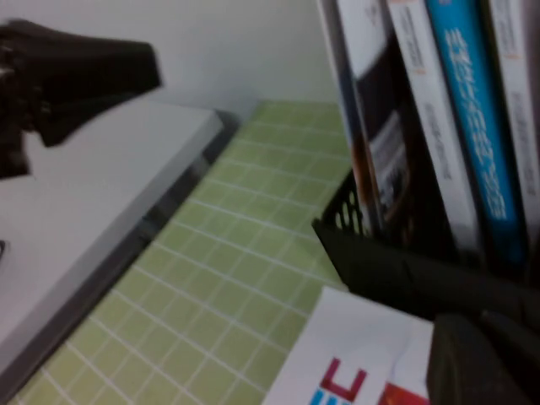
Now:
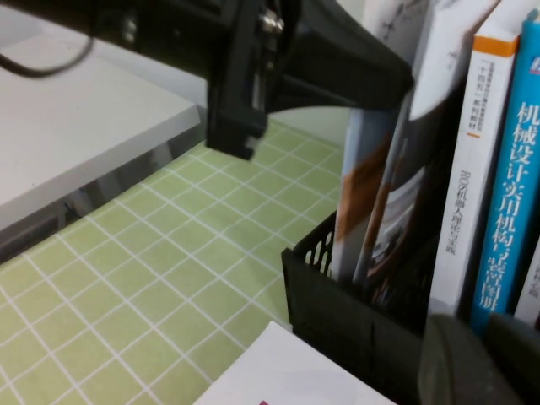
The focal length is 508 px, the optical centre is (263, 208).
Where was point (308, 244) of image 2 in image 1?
[333, 209]
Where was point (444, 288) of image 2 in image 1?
[457, 211]
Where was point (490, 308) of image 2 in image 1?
[502, 216]
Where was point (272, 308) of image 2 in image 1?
[326, 275]
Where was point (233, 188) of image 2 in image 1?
[267, 177]
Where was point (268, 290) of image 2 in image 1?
[319, 260]
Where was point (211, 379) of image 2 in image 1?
[287, 350]
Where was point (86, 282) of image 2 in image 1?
[167, 300]
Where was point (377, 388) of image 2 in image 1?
[434, 317]
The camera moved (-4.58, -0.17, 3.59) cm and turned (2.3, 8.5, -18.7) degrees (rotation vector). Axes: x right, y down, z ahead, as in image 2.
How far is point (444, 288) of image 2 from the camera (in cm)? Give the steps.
Match in image 1: (457, 211)
Lens distortion: small
Corrected for the turn = (457, 211) rotated by (-2.3, -8.5, 18.7) degrees = (363, 278)
Shift in x = 363 - 444 = -81 px
Pixels from centre = 363 - 263 = 100 px
Depth = (focal length · move right - pixels from centre · move ahead) / shift = (508 · (-4.58) - 100 · 3.59) / (-81) = (-2326.64 - 359) / (-81) = -2685.64 / (-81) = 33.2 cm
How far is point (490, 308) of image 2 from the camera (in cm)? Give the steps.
Match in image 1: (502, 216)
Lens distortion: small
Corrected for the turn = (502, 216) rotated by (-2.3, -8.5, 18.7) degrees = (400, 296)
Shift in x = 400 - 490 = -90 px
Pixels from centre = 400 - 263 = 137 px
Depth = (focal length · move right - pixels from centre · move ahead) / shift = (508 · (-4.58) - 137 · 3.59) / (-90) = (-2326.64 - 491.83) / (-90) = -2818.47 / (-90) = 31.3 cm
